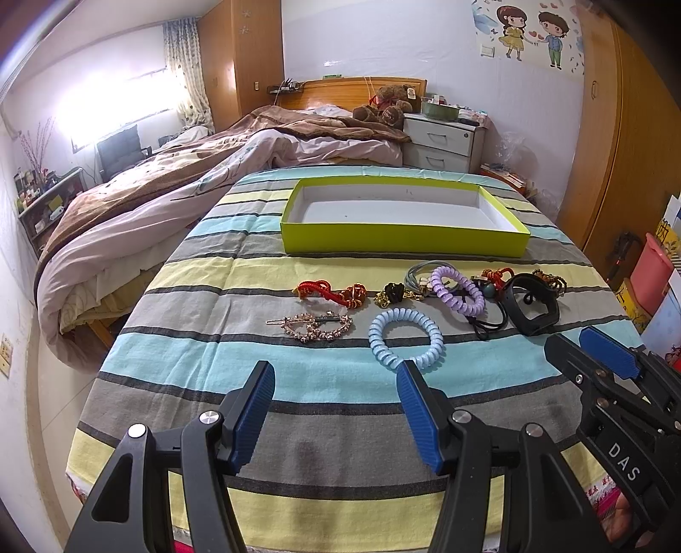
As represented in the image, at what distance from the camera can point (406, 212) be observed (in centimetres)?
32.6

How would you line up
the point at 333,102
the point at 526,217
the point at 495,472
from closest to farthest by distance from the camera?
the point at 495,472
the point at 526,217
the point at 333,102

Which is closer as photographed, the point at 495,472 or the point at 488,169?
the point at 495,472

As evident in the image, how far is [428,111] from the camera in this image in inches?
41.25

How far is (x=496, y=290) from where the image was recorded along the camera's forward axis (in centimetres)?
20.4

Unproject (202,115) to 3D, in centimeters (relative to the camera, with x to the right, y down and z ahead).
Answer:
(-142.0, -191.9, 198.0)

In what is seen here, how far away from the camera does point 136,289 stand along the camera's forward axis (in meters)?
0.54

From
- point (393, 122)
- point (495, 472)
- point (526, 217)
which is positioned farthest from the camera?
point (393, 122)

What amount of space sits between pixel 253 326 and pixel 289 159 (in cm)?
86.9

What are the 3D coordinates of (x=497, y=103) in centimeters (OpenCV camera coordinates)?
(98.9, -120.6, 105.2)

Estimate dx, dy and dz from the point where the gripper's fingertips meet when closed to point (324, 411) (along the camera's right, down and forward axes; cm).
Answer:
(-0.8, 3.2, 1.3)

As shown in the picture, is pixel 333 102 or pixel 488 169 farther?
pixel 333 102

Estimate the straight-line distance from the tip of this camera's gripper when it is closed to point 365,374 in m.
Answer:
0.04

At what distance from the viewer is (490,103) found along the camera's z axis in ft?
3.55

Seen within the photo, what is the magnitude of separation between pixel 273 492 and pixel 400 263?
0.710 ft

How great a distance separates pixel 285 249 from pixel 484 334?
0.20m

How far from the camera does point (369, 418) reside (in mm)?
139

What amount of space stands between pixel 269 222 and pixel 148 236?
430mm

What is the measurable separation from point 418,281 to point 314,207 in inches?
7.40

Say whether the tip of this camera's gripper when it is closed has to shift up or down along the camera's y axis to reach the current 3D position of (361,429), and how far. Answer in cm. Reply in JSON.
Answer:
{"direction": "down", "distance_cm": 3.9}

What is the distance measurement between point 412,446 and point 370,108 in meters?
1.66

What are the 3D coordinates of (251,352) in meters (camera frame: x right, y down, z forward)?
(-0.061, 0.038, 0.174)

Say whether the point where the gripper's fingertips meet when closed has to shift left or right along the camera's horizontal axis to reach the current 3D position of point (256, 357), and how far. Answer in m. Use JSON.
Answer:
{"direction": "left", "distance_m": 0.056}

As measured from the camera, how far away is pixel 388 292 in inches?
7.99

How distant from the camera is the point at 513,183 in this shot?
1.15 m

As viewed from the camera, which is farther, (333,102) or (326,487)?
(333,102)

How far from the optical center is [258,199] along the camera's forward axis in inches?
14.74
